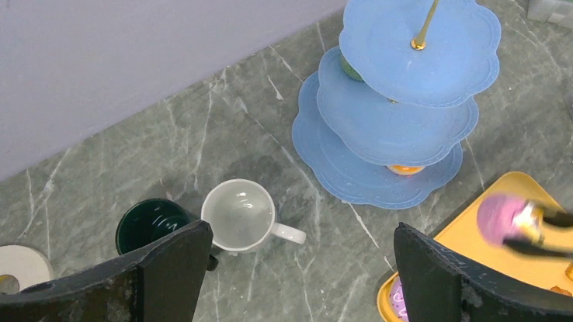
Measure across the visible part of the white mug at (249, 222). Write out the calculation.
True span ≈ 8.2 cm
Edges: (221, 248), (273, 202)
Span in the image = √((273 − 221)² + (248 − 202)²) = 69 px
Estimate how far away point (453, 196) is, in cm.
50.5
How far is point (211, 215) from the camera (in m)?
0.411
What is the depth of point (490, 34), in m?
0.324
